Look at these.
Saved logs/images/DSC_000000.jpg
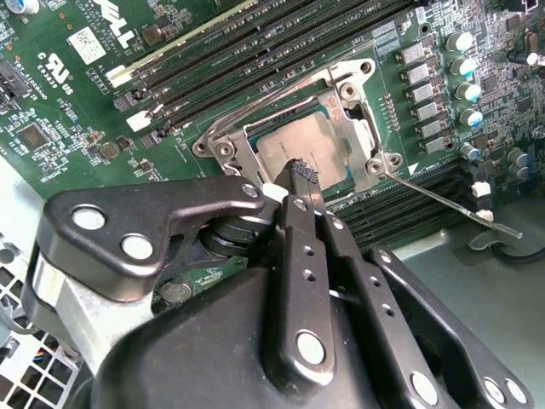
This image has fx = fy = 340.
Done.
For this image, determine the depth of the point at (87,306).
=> About 66mm from the camera.
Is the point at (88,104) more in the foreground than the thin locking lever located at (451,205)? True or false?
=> true
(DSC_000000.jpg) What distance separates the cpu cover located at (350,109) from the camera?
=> Roughly 175mm from the viewpoint.
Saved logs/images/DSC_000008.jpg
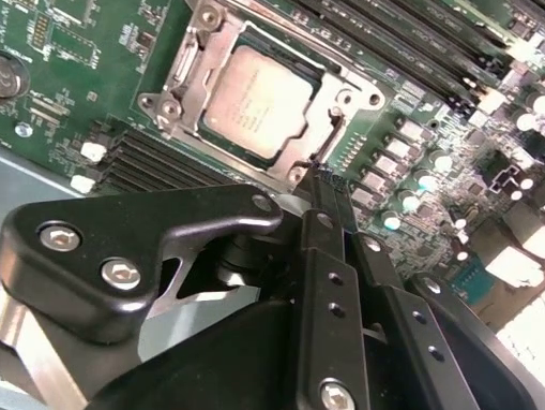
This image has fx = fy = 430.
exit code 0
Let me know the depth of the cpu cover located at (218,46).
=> Roughly 188mm.
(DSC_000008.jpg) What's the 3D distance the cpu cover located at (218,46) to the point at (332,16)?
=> 51mm or so.
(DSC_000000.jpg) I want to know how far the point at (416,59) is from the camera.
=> Close to 162mm.
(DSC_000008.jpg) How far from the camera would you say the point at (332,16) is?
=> Its depth is about 182mm.
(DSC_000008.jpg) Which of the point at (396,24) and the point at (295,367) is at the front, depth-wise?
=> Closer: the point at (295,367)
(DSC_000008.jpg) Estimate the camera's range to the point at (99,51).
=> Looks like 201mm.
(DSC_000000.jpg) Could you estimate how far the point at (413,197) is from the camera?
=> It's roughly 205mm from the lens.
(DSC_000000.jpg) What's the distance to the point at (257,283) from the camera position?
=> That's 84mm.
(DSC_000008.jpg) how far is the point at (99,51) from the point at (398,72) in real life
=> About 138mm apart.
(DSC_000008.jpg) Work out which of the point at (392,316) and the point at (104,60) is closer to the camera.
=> I'd say the point at (392,316).
